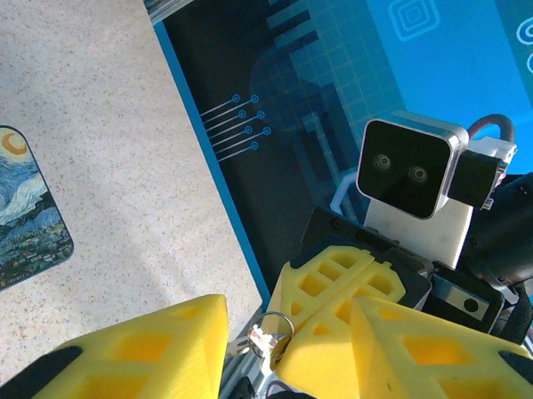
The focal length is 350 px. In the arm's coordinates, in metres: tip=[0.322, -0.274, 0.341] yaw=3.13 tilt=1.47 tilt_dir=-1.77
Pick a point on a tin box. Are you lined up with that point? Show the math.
Tin box: pixel (26, 212)
Spot straight below the gripper: left of the image
Gap right in the image ≈ -0.003 m
Gap up in the image ≈ 0.155 m
Image right, in the arm's axes = (cos(yaw), sin(yaw)) = (cos(3.13), sin(3.13)) = (-1.000, 0.012)
Image up, in the arm's axes = (-sin(yaw), cos(yaw)) = (-0.012, -1.000)
Move = gap right × image right + gap up × image up = -0.003 × (-1.000, 0.012) + 0.155 × (-0.012, -1.000) = (0.001, -0.155) m
New position = tip + move = (0.322, -0.274) + (0.001, -0.155) = (0.323, -0.429) m
Distance to move = √(0.001² + (-0.155)²) = 0.155 m
Lined up (within 0.02 m)? 0.155 ≥ 0.02, so no
